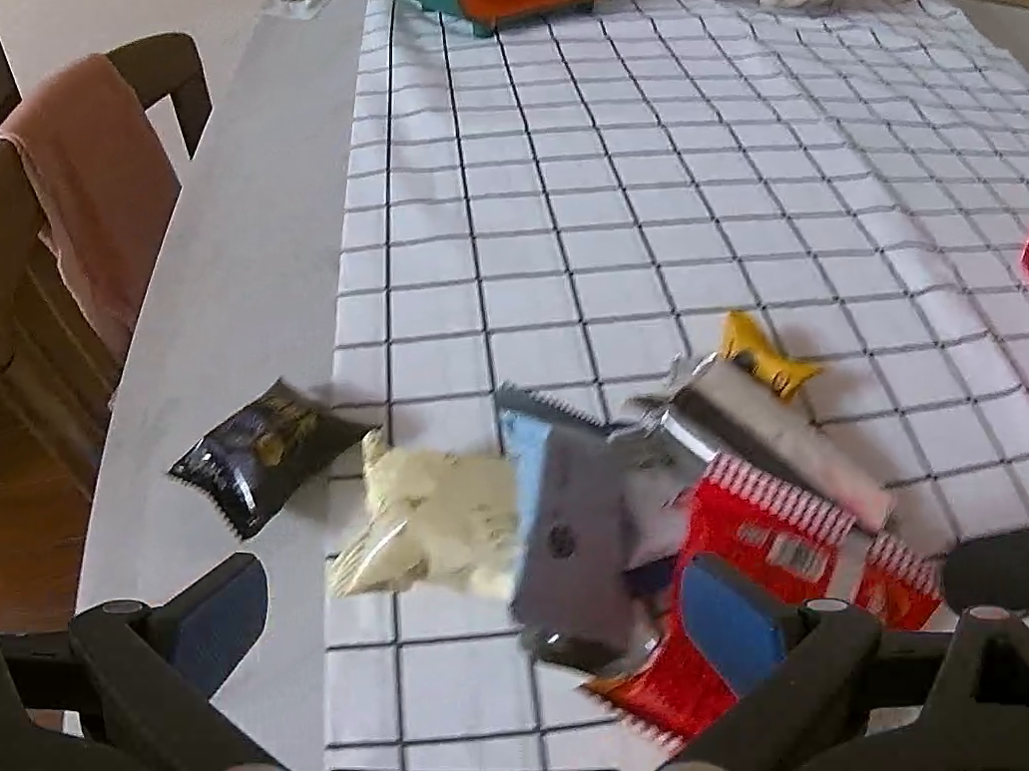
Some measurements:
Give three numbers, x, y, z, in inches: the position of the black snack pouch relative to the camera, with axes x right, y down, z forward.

(-3.3, 1.1, 11.4)

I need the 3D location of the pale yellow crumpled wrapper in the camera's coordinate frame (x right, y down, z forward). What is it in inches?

(-0.7, 1.8, 9.7)

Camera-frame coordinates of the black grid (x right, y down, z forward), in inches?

(5.3, -5.5, 18.0)

